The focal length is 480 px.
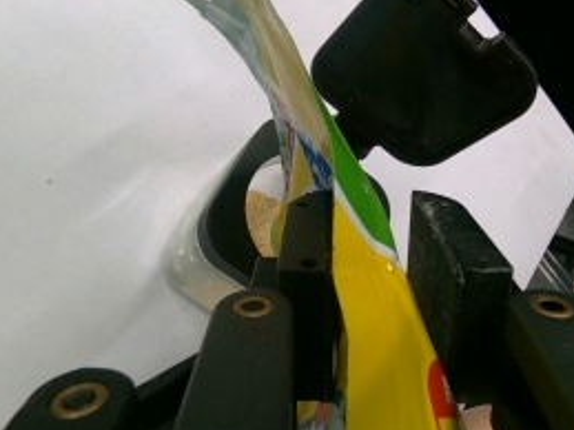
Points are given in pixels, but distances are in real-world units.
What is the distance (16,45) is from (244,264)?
17.0 centimetres

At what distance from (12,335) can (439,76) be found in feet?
0.690

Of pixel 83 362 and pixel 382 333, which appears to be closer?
pixel 382 333

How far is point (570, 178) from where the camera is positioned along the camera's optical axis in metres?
0.428

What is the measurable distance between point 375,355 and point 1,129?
228mm

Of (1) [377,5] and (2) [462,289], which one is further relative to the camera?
(1) [377,5]

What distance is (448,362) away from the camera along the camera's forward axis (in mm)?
80

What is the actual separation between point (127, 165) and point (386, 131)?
5.37 inches

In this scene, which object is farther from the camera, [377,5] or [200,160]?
[200,160]

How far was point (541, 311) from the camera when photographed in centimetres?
6.9

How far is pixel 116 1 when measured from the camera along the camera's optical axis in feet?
0.918

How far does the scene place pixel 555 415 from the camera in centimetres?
5.5

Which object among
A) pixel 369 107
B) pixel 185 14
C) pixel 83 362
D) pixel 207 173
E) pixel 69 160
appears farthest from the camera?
pixel 185 14

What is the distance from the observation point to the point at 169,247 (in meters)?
0.257

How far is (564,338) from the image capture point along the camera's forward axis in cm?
6.3

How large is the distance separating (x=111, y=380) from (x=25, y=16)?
0.253m

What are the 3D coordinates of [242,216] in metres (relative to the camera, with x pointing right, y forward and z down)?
(-0.017, 0.191, 0.001)

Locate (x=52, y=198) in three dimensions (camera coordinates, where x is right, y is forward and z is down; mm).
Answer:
(-112, 238, -8)

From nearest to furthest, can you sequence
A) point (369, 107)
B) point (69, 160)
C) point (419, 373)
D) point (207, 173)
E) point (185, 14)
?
1. point (419, 373)
2. point (369, 107)
3. point (69, 160)
4. point (207, 173)
5. point (185, 14)

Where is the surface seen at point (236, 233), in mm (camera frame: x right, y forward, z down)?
(-19, 189, 7)

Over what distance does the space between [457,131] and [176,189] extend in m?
0.150

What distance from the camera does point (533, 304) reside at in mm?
71

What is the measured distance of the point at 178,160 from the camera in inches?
10.67
